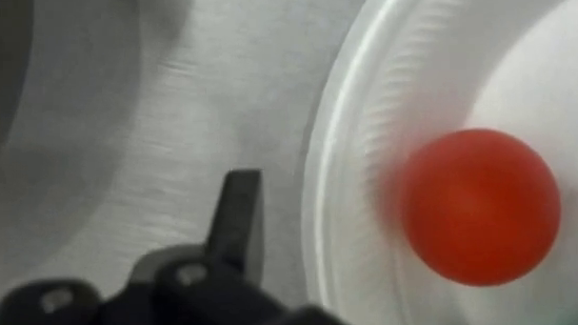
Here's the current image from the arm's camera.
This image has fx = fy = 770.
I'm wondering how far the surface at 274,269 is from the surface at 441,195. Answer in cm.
7.3
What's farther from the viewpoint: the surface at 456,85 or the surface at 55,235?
surface at 55,235
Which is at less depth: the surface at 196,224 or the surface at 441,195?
surface at 441,195
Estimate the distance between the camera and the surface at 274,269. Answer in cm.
24.6
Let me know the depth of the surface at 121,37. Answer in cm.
24.1
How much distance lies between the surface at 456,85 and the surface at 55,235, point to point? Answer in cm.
14.2
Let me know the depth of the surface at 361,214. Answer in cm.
22.2
